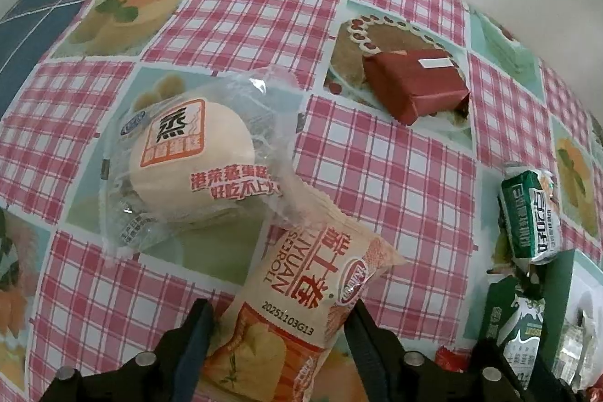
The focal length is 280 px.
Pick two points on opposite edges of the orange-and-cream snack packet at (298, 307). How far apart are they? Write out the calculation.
Physical span ≈ 4.1 cm
Endpoints: (248, 276), (337, 332)
Span in pixels = √((337 − 248)² + (332 − 276)²) = 105 px
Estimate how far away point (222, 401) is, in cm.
10.8
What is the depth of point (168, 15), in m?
0.17
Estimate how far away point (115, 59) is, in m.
0.16
